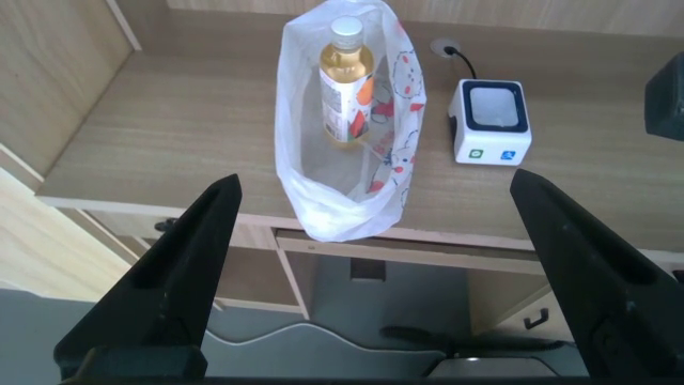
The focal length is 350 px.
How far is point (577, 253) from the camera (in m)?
0.093
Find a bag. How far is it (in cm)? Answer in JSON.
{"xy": [345, 199], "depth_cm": 36.5}
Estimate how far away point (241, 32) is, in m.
0.661
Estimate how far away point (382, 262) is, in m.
1.130
